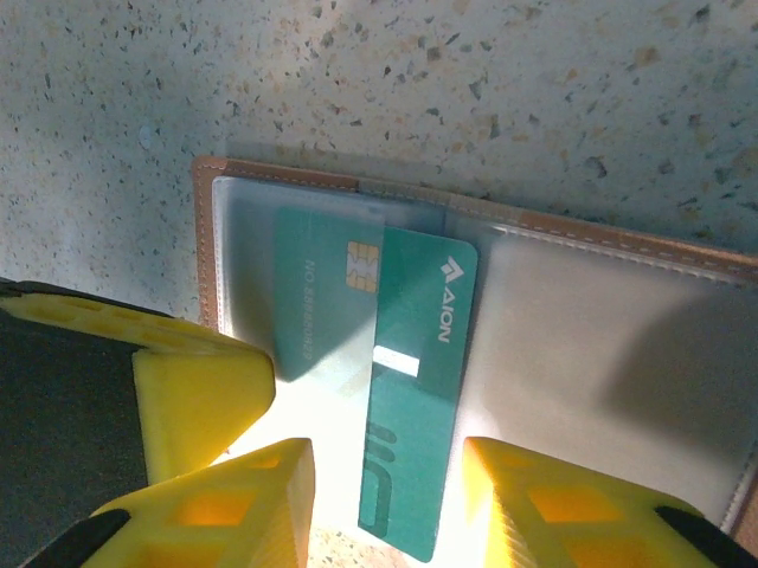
Question: Suppose an object were set at the exact midpoint of the teal credit card at (428, 271) and the wallet. Would it show up left of the teal credit card at (428, 271) in the image?
Answer: no

Question: Which direction, as seen by the camera, would carry the teal credit card at (428, 271) away from the wallet rather than toward it: right or left?
Answer: left

